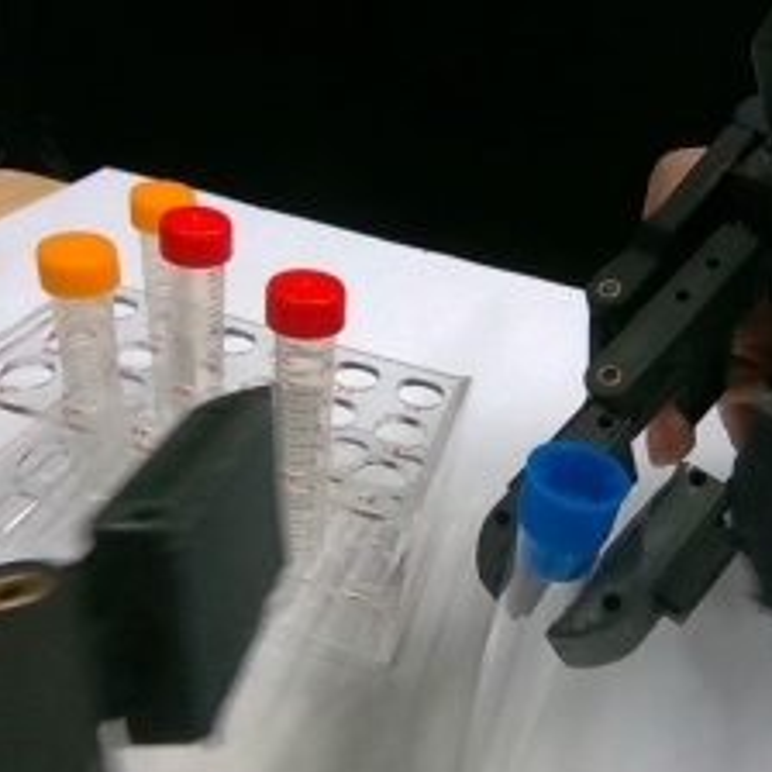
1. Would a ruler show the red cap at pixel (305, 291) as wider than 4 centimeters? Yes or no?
No.
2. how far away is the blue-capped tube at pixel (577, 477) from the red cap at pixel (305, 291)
About 10.2 centimeters, straight-line.
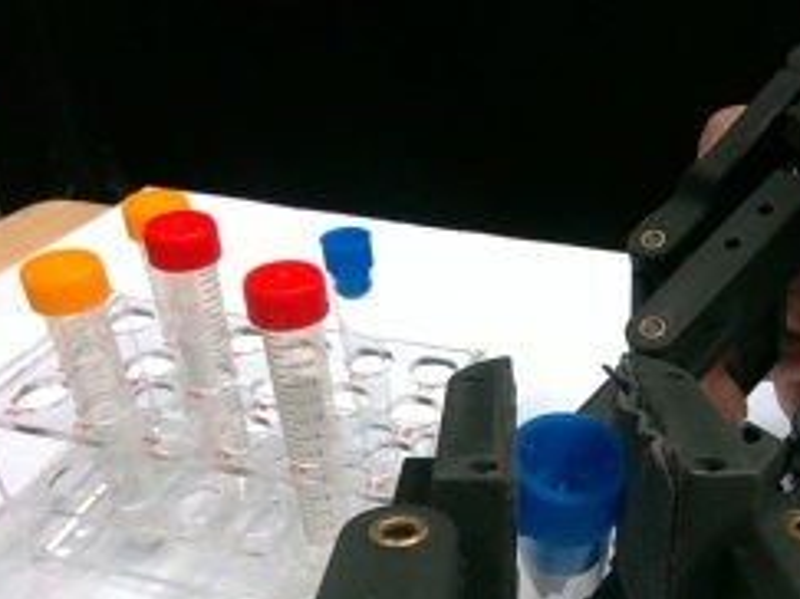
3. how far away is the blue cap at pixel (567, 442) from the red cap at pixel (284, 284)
About 11.4 centimeters, straight-line.
